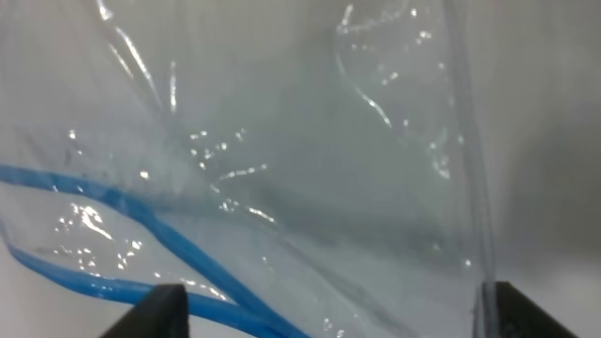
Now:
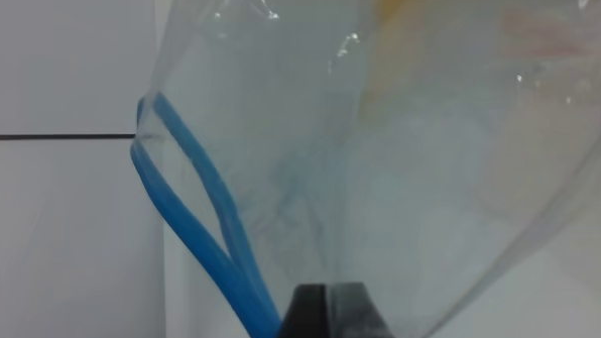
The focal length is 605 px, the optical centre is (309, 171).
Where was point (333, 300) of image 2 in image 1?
on the gripper
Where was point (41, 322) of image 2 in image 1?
out of view
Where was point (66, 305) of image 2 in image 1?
out of view
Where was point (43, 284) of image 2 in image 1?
out of view
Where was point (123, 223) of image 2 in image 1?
out of view
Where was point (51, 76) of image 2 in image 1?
out of view
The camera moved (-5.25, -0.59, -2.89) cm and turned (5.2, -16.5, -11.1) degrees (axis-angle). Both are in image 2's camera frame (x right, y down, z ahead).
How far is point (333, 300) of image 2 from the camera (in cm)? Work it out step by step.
Same point in image 1: it moves with the camera, so can't triangulate
Depth ~ 10.6 cm
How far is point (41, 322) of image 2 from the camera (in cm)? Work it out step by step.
Same point in image 1: out of view, so can't triangulate
Depth ~ 73.9 cm
